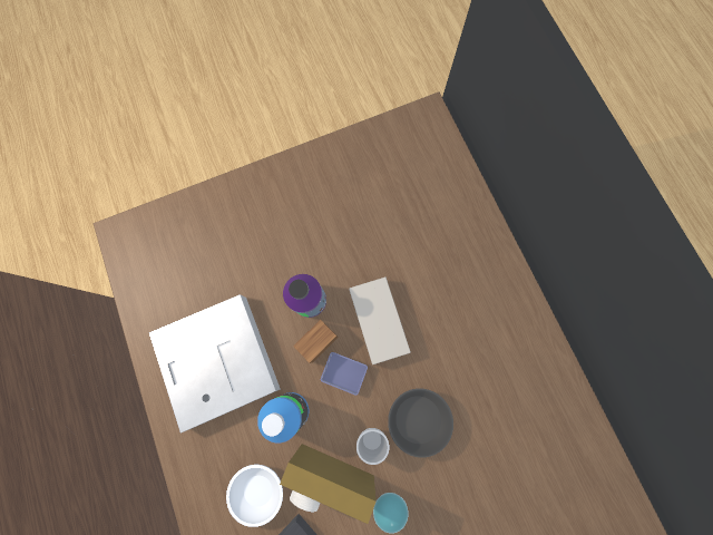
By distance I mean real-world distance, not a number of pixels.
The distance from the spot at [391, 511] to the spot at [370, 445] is 4 in.
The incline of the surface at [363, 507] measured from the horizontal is 0°.
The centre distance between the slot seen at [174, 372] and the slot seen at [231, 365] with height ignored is 4 in.
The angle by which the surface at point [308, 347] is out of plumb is 90°.
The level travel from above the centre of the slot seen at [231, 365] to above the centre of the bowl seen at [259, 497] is 8 in.
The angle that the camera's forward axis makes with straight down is 12°.
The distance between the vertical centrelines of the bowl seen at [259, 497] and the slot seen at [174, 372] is 10 in.
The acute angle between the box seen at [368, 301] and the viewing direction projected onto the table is 12°.
